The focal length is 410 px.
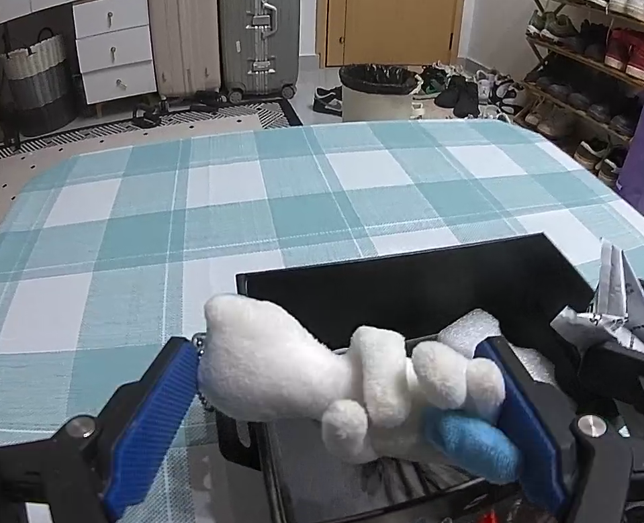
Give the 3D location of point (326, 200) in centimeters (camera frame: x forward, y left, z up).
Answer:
(37.1, -0.4, 5.5)

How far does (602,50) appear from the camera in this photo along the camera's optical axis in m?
1.118

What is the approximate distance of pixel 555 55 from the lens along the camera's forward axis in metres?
1.490

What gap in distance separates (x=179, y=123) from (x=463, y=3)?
1862mm

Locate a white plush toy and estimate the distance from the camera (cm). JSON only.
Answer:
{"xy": [313, 374], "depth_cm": 10.2}

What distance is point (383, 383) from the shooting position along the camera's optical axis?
3.62 inches

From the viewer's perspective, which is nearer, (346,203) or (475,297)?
(475,297)

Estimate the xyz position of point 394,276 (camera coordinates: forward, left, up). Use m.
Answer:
(0.207, -0.037, -0.008)

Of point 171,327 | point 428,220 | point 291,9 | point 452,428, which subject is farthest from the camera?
point 291,9

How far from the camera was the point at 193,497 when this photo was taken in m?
0.172

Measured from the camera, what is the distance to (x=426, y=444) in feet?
0.306

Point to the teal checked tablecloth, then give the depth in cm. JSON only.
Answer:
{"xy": [273, 200], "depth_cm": 36.9}

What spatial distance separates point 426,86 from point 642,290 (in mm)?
1896

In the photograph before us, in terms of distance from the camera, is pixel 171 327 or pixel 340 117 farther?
pixel 340 117

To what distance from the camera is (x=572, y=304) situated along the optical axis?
19.5 centimetres

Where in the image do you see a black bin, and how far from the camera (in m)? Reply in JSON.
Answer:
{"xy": [407, 267], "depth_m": 0.205}

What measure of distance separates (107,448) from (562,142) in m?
1.857

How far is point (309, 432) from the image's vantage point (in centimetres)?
20.4

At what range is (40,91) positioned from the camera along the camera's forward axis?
4.648ft

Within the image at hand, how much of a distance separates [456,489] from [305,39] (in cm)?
236.1
